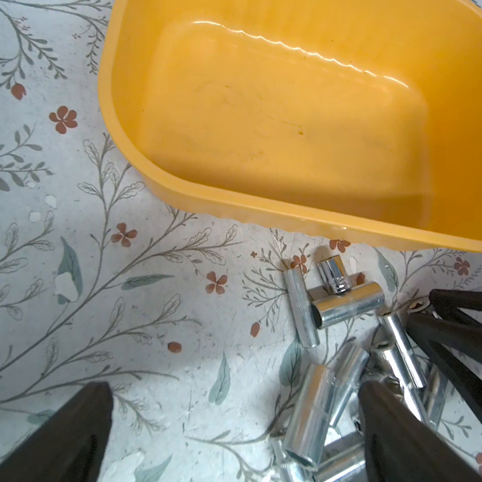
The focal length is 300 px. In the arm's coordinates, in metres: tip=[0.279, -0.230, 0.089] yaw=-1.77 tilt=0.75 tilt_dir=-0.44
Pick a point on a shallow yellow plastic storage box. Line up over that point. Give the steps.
Shallow yellow plastic storage box: at (310, 96)
Going straight down, the gripper lands at: (211, 358)
Offset right in the image ≈ 0.069 m
Offset up in the image ≈ 0.171 m
Image right, in the arm's axes = (cos(yaw), sin(yaw)) = (cos(-1.77), sin(-1.77)) = (-0.198, -0.980)
Image up, in the arm's axes = (-sin(yaw), cos(yaw)) = (0.980, -0.198)
Move = offset right * image right + offset up * image up = 0.069 * (-0.198, -0.980) + 0.171 * (0.980, -0.198) = (0.154, -0.101) m
Goal = tip + move = (0.279, -0.230) + (0.154, -0.101) = (0.433, -0.331) m
Distance to move = sqrt(0.154^2 + (-0.101)^2) = 0.184 m
Already lined up (within 0.02 m)? 0.184 >= 0.02, so no
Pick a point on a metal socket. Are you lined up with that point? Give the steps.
Metal socket: at (310, 418)
Going straight down, the gripper lands at: (211, 358)
Offset right in the image ≈ 0.051 m
Offset up in the image ≈ -0.027 m
Image right, in the arm's axes = (cos(yaw), sin(yaw)) = (cos(-1.77), sin(-1.77)) = (-0.198, -0.980)
Image up, in the arm's axes = (-sin(yaw), cos(yaw)) = (0.980, -0.198)
Move = offset right * image right + offset up * image up = 0.051 * (-0.198, -0.980) + (-0.027) * (0.980, -0.198) = (-0.037, -0.045) m
Goal = tip + move = (0.279, -0.230) + (-0.037, -0.045) = (0.242, -0.275) m
Distance to move = sqrt((-0.037)^2 + (-0.045)^2) = 0.058 m
Lined up (within 0.02 m)? 0.058 >= 0.02, so no
